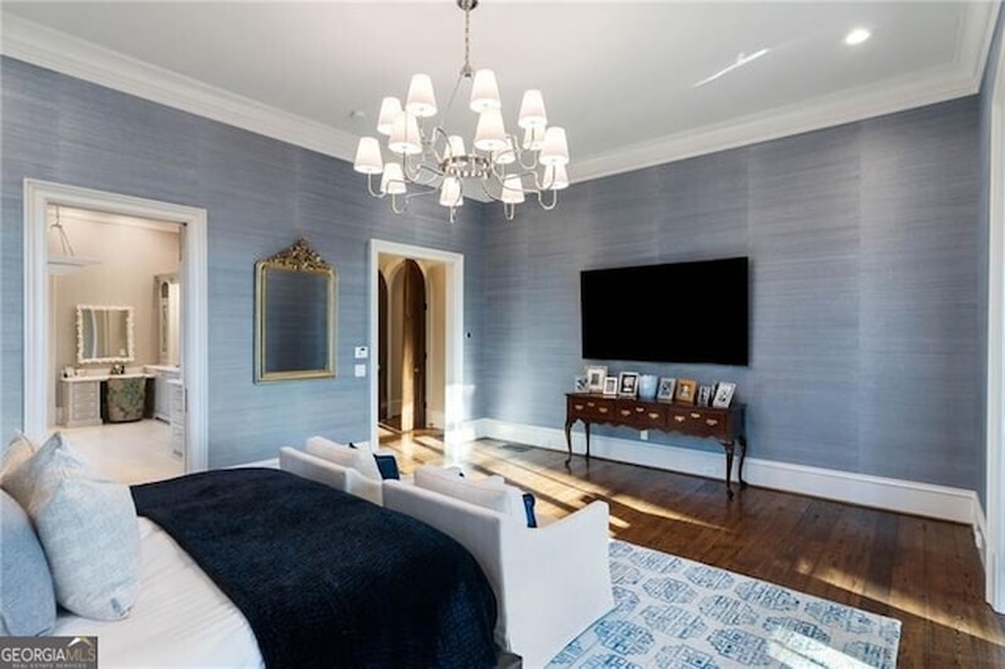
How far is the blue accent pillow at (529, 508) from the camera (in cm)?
235.2
